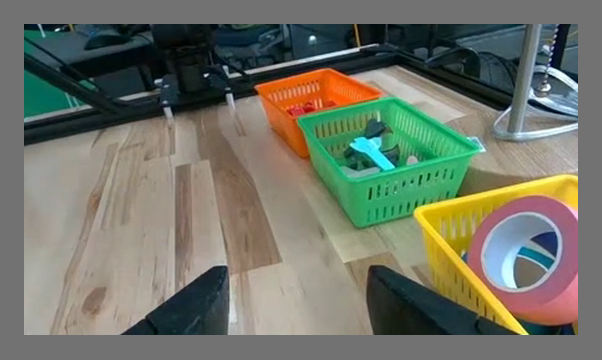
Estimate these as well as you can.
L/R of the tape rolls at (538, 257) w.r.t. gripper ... right
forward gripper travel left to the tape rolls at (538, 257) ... 0.115 m
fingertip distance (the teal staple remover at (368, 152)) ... 0.288 m
